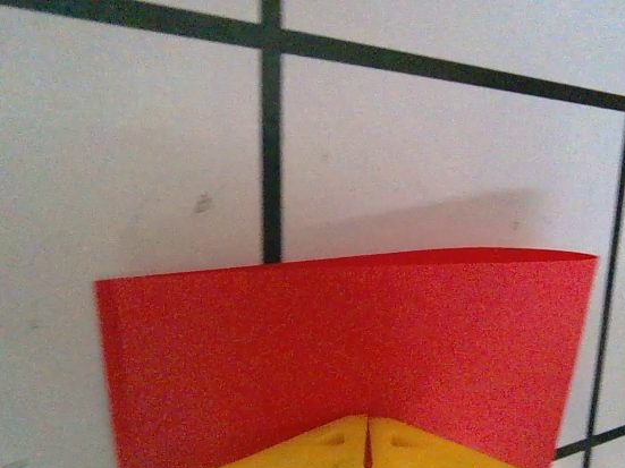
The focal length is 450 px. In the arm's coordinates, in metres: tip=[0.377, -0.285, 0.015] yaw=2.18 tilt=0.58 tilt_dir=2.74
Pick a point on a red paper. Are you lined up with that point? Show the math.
Red paper: at (452, 342)
Spot straight below the gripper: (357, 428)
Gap right in the picture ≈ 0.017 m
Gap up in the picture ≈ 0.020 m
Picture right, in the arm's axes = (cos(yaw), sin(yaw)) = (cos(2.18), sin(2.18)) = (-0.572, 0.820)
Picture up, in the arm's axes = (-sin(yaw), cos(yaw)) = (-0.820, -0.572)
Move = gap right · picture right + gap up · picture up = 0.017 · (-0.572, 0.820) + 0.020 · (-0.820, -0.572) = (-0.026, 0.003) m
Goal = tip + move = (0.377, -0.285) + (-0.026, 0.003) = (0.351, -0.282) m
Length of the move = √((-0.026)² + 0.003²) = 0.026 m
Lined up (within 0.02 m)? 0.026 ≥ 0.02, so no
